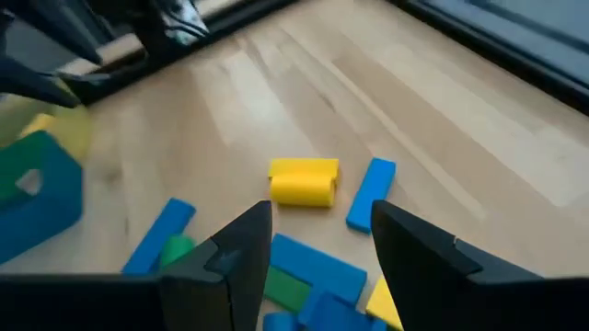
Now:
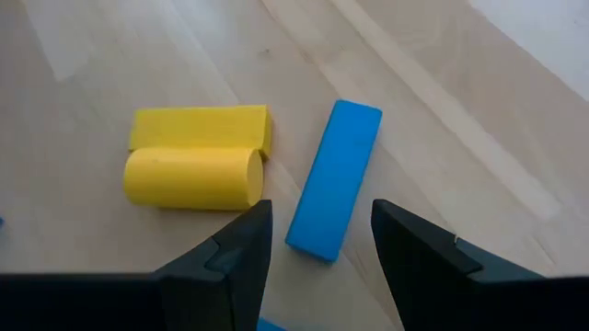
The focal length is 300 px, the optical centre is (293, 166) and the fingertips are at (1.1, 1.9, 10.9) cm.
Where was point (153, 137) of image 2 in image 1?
[281, 171]
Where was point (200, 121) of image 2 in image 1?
[304, 165]
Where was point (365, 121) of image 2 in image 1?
[387, 168]
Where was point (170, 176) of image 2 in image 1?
[292, 187]
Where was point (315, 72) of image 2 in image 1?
[362, 145]
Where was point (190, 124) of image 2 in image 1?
[300, 166]
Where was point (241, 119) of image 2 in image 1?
[325, 165]
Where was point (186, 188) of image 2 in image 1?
[299, 193]
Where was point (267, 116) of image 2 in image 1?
[338, 164]
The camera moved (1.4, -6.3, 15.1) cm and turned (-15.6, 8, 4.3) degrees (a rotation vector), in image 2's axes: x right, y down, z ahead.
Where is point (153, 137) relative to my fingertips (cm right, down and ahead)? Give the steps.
In image 1: (281, 171)
Lens distortion: small
Without the rotation = (281, 171) rotated by (15.6, -8, -4.3) degrees = (234, 90)
Disparity in x = 234 - 153 = 81 px
Pixels from centre = 234 - 293 = -59 px
Depth = (focal length · move right - pixels from centre · move ahead) / disparity = (300 · 1.4 - (-59) · 15.1) / 81 = (420 - (-890.9)) / 81 = 1310.9 / 81 = 16.2 cm
Right of the camera = (x - centre x) · depth / focal length = (153 - 293) · 16.2 / 300 = -7.6 cm
Down from the camera = (y - centre y) · depth / focal length = (137 - 166) · 16.2 / 300 = -1.6 cm
From the fingertips = (right, down, depth) - fingertips = (-7.6, -1.6, 16.2) - (1.1, 1.9, 10.9) = (-8.7, -3.5, 5.3) cm
If I closed now, would that point be between the fingertips? no
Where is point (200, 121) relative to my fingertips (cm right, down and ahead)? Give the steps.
In image 1: (304, 165)
Lens distortion: small
Without the rotation = (304, 165) rotated by (15.6, -8, -4.3) degrees = (258, 82)
Disparity in x = 258 - 200 = 58 px
Pixels from centre = 258 - 293 = -35 px
Depth = (focal length · move right - pixels from centre · move ahead) / disparity = (300 · 1.4 - (-35) · 15.1) / 58 = (420 - (-528.5)) / 58 = 948.5 / 58 = 16.4 cm
Right of the camera = (x - centre x) · depth / focal length = (200 - 293) · 16.4 / 300 = -5.1 cm
Down from the camera = (y - centre y) · depth / focal length = (121 - 166) · 16.4 / 300 = -2.5 cm
From the fingertips = (right, down, depth) - fingertips = (-5.1, -2.5, 16.4) - (1.1, 1.9, 10.9) = (-6.2, -4.4, 5.5) cm
If I closed now, would that point be between the fingertips? no
